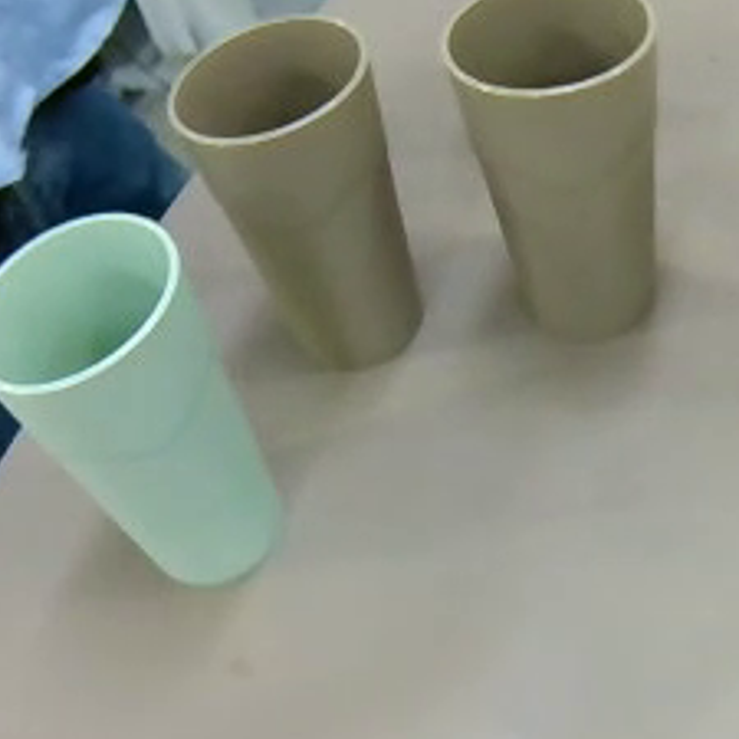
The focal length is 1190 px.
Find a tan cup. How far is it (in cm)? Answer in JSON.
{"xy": [330, 192], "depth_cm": 48.5}
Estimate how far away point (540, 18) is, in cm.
49.3
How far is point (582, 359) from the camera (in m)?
0.571
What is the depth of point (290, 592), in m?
0.528
